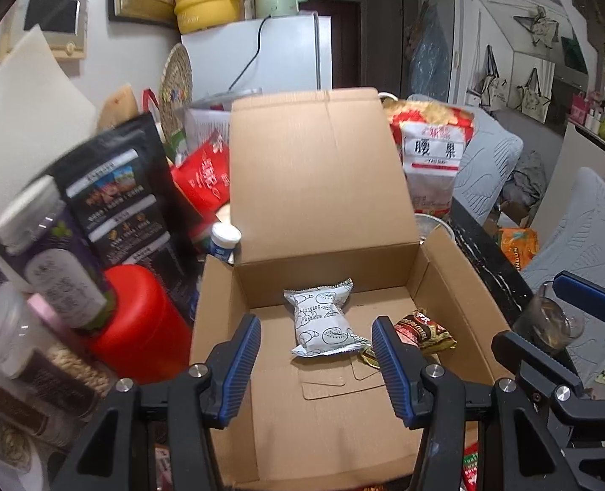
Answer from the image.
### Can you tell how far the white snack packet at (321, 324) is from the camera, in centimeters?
27.7 centimeters.

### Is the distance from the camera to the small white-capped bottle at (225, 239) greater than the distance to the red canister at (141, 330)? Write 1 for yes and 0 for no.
1

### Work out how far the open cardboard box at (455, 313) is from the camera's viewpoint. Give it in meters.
0.237 meters.

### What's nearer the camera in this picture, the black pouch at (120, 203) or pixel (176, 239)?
The black pouch at (120, 203).

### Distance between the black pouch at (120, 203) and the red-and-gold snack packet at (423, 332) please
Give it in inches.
13.6 inches.

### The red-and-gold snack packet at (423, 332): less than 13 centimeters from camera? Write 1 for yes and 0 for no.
0

